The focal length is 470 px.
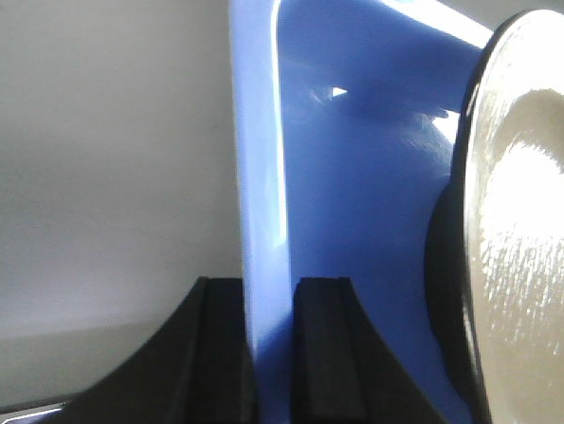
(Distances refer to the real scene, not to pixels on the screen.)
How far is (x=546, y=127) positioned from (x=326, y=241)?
0.113 meters

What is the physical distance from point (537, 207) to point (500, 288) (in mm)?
50

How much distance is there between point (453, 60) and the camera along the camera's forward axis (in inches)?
7.24

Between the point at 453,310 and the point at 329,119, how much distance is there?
0.264ft

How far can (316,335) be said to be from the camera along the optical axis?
0.089 m

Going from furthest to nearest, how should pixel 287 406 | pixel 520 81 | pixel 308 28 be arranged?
pixel 520 81 → pixel 308 28 → pixel 287 406

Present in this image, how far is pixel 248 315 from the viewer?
0.095 m

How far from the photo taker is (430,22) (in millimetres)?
161

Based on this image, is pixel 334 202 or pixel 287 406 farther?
pixel 334 202

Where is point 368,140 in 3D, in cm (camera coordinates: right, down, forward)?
(3.4, -2.8, 18.4)

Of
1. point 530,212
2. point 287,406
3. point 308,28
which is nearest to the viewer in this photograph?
point 287,406

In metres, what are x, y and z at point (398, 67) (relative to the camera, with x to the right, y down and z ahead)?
(0.045, -0.056, 0.180)

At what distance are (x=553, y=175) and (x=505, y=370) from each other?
0.092 meters

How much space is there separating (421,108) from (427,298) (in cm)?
8.2

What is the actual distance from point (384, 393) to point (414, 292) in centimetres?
13.4

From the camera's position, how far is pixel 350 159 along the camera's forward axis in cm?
17.8

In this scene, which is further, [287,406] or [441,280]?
[441,280]

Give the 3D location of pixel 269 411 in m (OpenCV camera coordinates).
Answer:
(-0.003, 0.040, 0.097)

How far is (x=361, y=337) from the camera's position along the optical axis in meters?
0.088

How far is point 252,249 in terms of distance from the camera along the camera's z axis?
10.4 centimetres

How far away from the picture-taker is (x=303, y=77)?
0.167 meters

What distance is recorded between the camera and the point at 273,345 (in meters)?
0.097

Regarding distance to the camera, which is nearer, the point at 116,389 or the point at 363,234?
the point at 116,389
